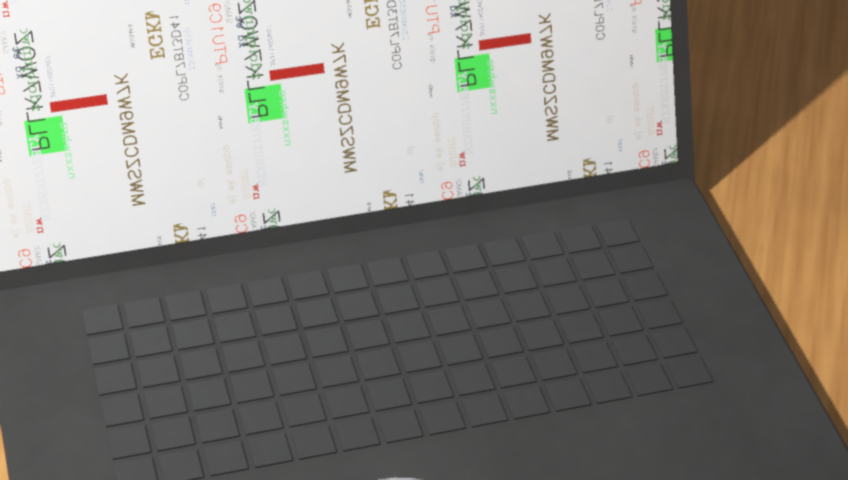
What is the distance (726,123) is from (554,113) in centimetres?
12.5

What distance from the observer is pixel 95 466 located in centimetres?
82.2

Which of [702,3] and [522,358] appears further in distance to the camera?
[702,3]

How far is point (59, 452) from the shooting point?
82.7cm

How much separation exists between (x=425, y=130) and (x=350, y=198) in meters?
0.048

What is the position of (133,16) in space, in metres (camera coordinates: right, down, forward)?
(-0.130, -0.100, 0.877)

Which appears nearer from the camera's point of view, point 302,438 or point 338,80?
point 302,438

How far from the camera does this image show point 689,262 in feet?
3.034

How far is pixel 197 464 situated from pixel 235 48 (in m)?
0.195

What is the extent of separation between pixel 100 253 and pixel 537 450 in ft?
0.741

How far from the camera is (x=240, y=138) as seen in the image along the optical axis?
906 millimetres

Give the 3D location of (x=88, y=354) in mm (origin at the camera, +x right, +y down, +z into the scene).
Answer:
(-149, 51, 870)

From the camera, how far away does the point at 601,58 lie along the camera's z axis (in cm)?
94.0

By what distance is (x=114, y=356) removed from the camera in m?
0.868

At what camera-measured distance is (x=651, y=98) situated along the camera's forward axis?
37.49 inches

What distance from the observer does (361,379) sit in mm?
863

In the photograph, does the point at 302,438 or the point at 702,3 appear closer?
the point at 302,438
